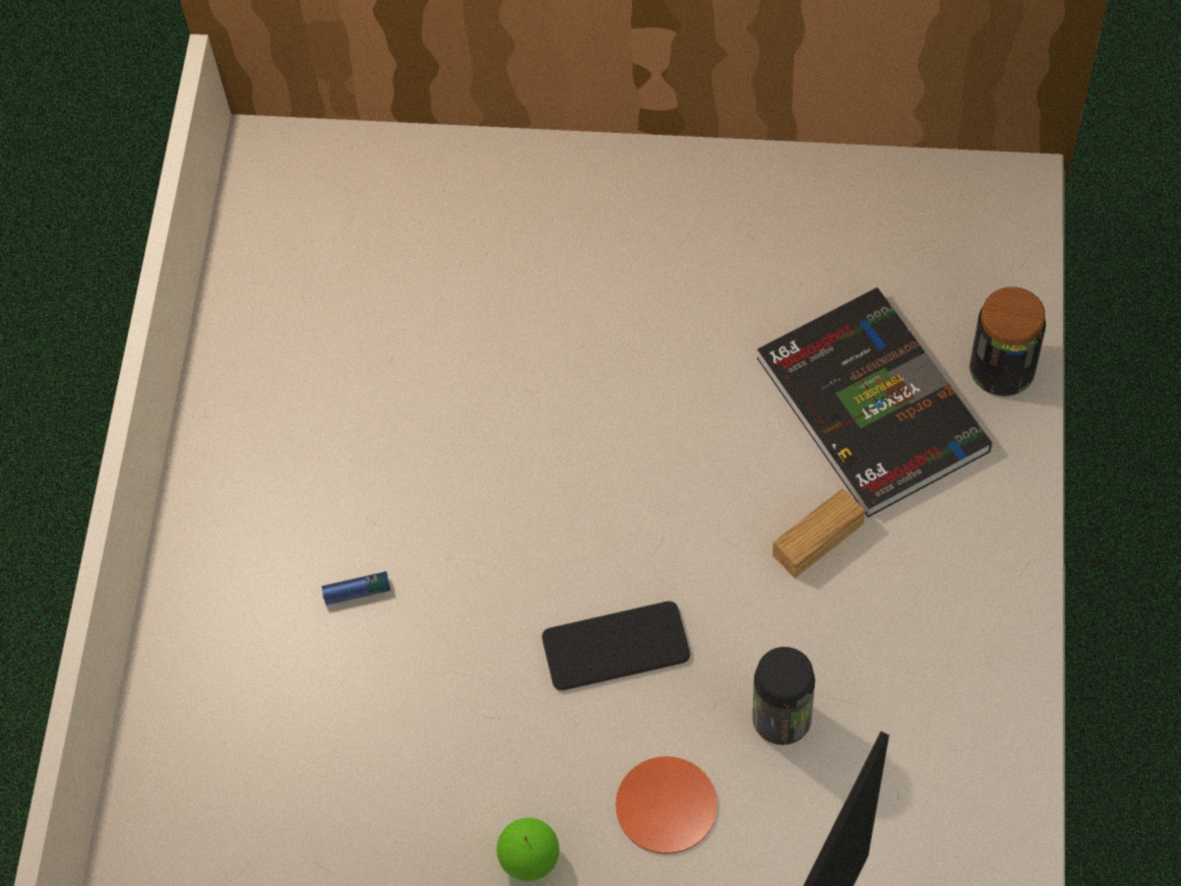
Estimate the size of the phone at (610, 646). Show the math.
Real size ≈ 14.4 cm
Opposite edges: (548, 661), (684, 630)
Apparent size = √((684 - 548)² + (661 - 630)²) = 139 px
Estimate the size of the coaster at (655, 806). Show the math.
Real size ≈ 10.0 cm
Opposite edges: (616, 810), (716, 800)
Apparent size = √((716 - 616)² + (810 - 800)²) = 100 px
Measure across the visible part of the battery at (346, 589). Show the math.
Real size ≈ 7.1 cm
Opposite edges: (322, 595), (388, 580)
Apparent size = √((388 - 322)² + (595 - 580)²) = 68 px
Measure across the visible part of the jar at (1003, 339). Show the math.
Real size ≈ 6.8 cm
Opposite edges: (975, 334), (1040, 347)
Apparent size = √((1040 - 975)² + (347 - 334)²) = 66 px
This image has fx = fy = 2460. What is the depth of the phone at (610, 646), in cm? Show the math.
Distance = focal length · real size / apparent size = 2460 · 14.4 / 139 = 254.8 cm
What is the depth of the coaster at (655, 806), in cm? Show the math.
Distance = focal length · real size / apparent size = 2460 · 10.0 / 100 = 246.0 cm
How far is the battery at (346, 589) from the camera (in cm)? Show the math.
Distance = focal length · real size / apparent size = 2460 · 7.1 / 68 = 256.9 cm
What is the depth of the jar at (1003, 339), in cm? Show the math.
Distance = focal length · real size / apparent size = 2460 · 6.8 / 66 = 253.5 cm
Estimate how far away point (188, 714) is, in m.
2.526
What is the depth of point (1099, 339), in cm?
368.1
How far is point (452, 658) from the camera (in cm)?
254.2
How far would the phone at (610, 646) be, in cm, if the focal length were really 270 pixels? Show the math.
Distance = focal length · real size / apparent size = 270 · 14.4 / 139 = 28.0 cm
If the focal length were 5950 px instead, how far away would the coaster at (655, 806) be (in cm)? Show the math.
Distance = focal length · real size / apparent size = 5950 · 10.0 / 100 = 595.0 cm
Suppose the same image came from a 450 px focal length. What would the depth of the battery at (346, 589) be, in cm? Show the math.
Distance = focal length · real size / apparent size = 450 · 7.1 / 68 = 47.0 cm
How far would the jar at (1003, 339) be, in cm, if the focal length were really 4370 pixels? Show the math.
Distance = focal length · real size / apparent size = 4370 · 6.8 / 66 = 450.2 cm
